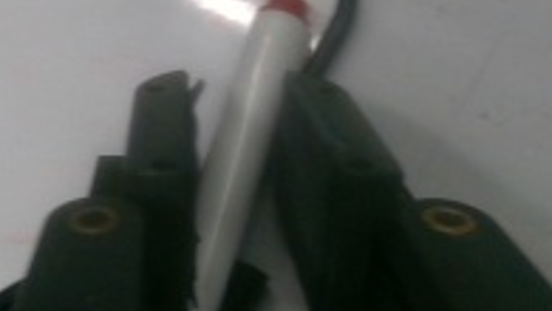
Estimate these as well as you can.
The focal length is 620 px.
the red-capped marker located at (247, 139) depth estimate (cm):
9.5
the spot at pixel (137, 38) depth estimate (cm):
12.6
the spot at pixel (377, 207) depth estimate (cm):
7.6
the spot at pixel (168, 49) depth estimate (cm):
12.4
